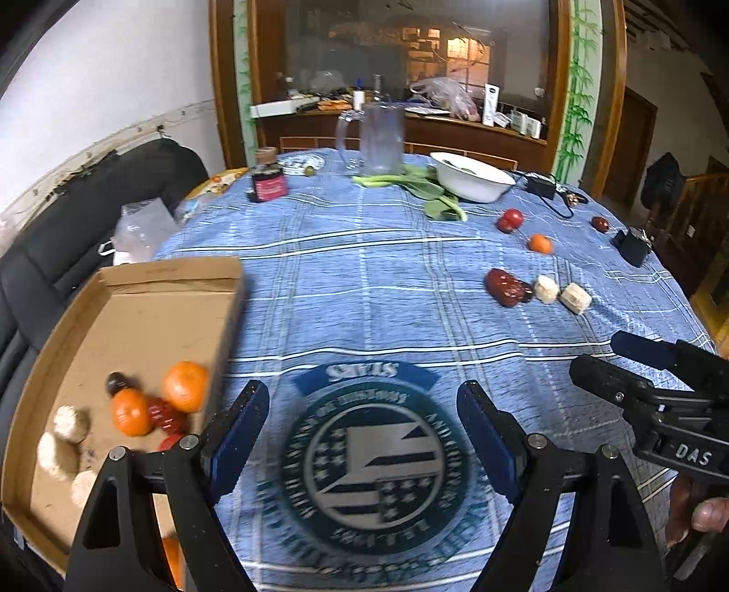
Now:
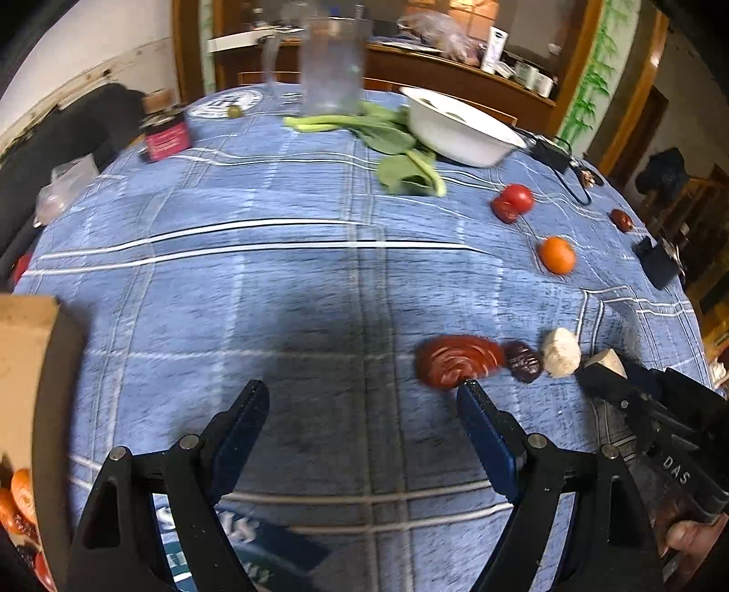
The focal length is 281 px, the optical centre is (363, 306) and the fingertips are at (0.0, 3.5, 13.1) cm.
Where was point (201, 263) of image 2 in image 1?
[336, 253]
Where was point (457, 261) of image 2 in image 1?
[477, 246]
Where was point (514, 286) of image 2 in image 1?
[510, 256]
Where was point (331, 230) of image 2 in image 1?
[413, 233]
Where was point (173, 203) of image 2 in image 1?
[308, 221]
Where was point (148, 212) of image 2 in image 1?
[292, 225]
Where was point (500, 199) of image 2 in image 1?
[501, 219]
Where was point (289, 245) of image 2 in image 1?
[391, 241]
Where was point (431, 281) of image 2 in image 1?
[466, 258]
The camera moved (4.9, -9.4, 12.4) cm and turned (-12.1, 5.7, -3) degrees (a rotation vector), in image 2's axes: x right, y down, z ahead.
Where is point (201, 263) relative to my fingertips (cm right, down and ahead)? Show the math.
Match in image 1: (336, 253)
Lens distortion: too large to triangulate
Depth ≈ 15.6 cm
Right of the camera ≈ -10.3 cm
Down from the camera ≈ -2.8 cm
From the fingertips = (right, down, depth) - fingertips = (-10.3, -2.8, 15.6) - (0.0, 3.5, 13.1) = (-10.3, -6.3, 2.5) cm
Between the fingers? no
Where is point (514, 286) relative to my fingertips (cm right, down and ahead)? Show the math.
Match in image 1: (510, 256)
Lens distortion: too large to triangulate
Depth ≈ 15.4 cm
Right of the camera ≈ 9.3 cm
Down from the camera ≈ -1.2 cm
From the fingertips = (right, down, depth) - fingertips = (9.3, -1.2, 15.4) - (0.0, 3.5, 13.1) = (9.3, -4.7, 2.3) cm
Between the fingers? no
